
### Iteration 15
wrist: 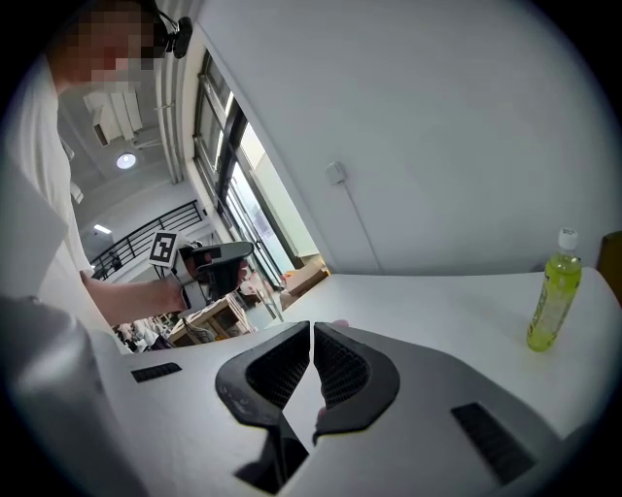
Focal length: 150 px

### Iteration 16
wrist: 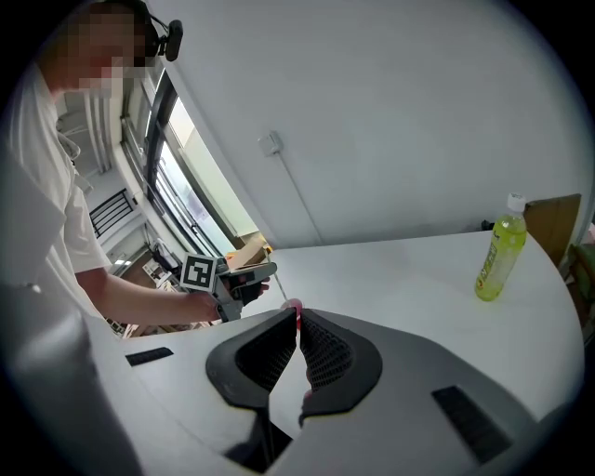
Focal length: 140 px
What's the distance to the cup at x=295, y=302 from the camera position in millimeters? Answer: It's 345 millimeters away.
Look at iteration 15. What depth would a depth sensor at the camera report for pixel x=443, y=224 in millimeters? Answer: About 430 millimeters from the camera.
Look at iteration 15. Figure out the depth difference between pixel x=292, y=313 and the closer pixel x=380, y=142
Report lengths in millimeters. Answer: Around 251 millimeters, I think.
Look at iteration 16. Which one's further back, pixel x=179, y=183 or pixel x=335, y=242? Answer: It would be pixel x=179, y=183.
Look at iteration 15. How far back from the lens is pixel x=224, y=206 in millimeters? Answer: 2959 millimeters or so.
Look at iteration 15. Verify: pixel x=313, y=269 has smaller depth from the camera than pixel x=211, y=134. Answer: yes
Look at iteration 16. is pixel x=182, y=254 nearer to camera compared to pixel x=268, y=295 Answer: no
